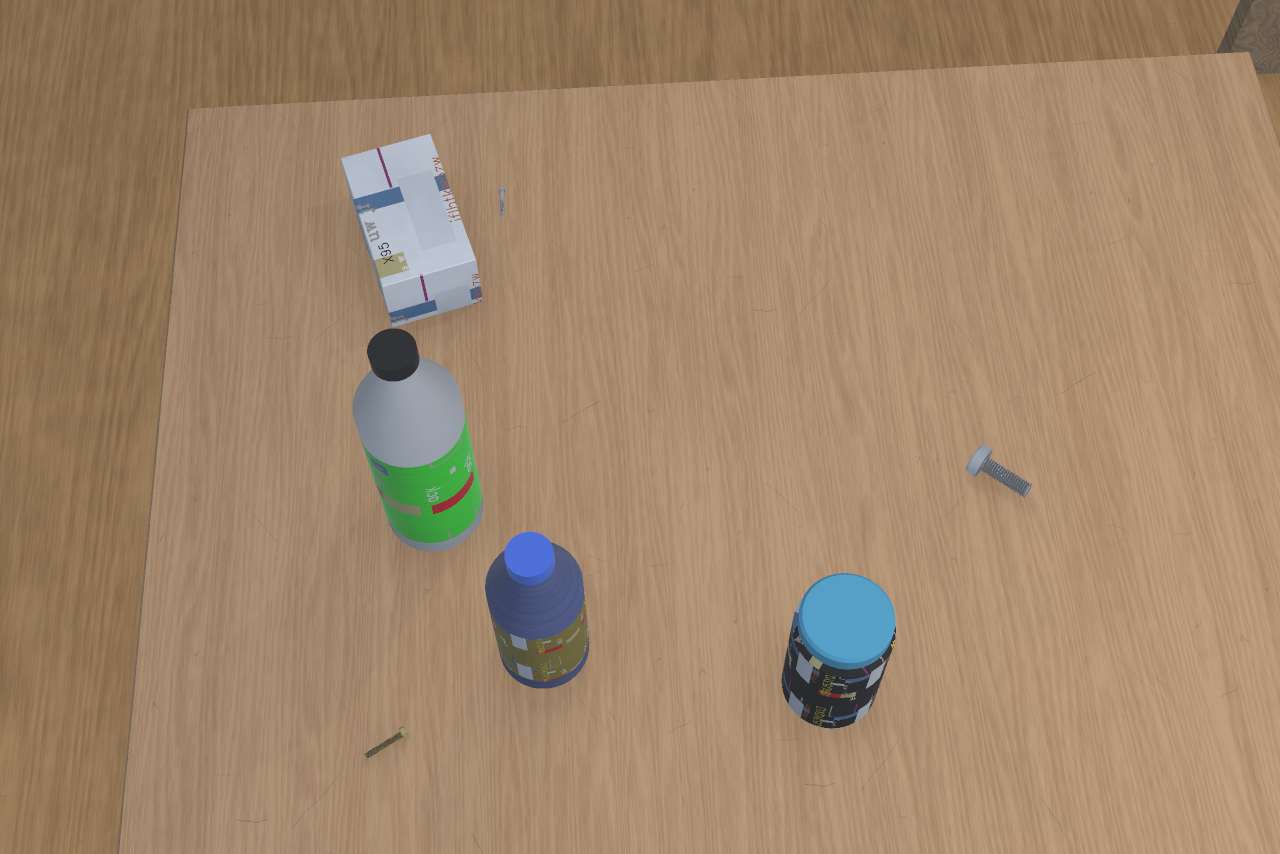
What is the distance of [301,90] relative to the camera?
249.4 cm

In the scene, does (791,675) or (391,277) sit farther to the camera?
(391,277)

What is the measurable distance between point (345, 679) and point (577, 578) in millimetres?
199

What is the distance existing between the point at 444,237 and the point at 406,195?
0.050 meters

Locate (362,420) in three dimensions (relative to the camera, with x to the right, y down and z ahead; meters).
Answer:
(-0.175, -0.004, 1.012)

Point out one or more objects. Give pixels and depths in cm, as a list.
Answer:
- box (412, 230): 120.8 cm
- jar (838, 650): 97.3 cm

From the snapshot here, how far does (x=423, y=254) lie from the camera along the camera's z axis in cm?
119.8

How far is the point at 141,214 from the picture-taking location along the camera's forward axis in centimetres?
238.3

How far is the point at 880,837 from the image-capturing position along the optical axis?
1042 mm

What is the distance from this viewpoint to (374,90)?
2493 millimetres

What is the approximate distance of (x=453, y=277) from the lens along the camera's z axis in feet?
3.953

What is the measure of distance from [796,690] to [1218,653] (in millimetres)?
300

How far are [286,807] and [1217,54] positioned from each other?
964 mm

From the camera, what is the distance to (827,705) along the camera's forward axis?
103.4 cm

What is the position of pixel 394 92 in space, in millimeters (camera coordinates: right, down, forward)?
(-380, -518, 2491)

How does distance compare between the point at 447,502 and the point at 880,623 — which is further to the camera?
the point at 447,502

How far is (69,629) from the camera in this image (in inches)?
81.35
